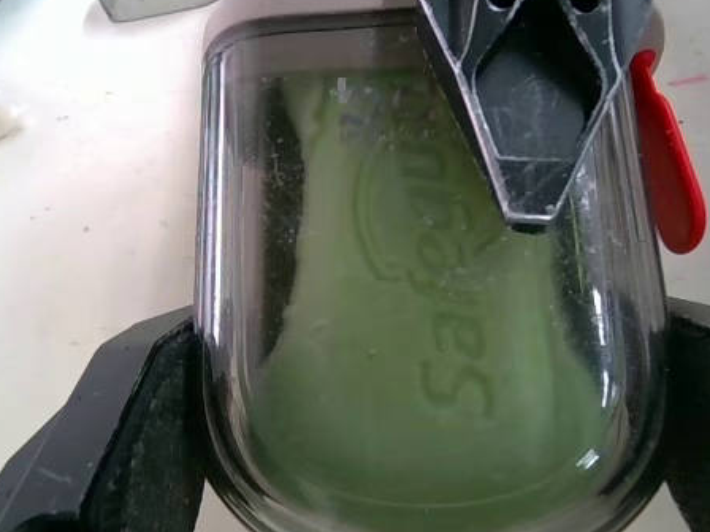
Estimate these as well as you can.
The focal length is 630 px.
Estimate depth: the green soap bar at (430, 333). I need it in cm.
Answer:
Roughly 8.0 centimeters
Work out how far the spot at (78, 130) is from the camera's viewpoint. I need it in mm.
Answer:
Roughly 258 millimeters
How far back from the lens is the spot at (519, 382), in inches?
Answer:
Roughly 3.0 inches
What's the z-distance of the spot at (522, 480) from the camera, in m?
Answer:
Roughly 0.076 meters
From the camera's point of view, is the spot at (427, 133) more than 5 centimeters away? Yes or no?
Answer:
Yes
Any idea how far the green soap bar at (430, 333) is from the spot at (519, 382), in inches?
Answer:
Roughly 0.5 inches
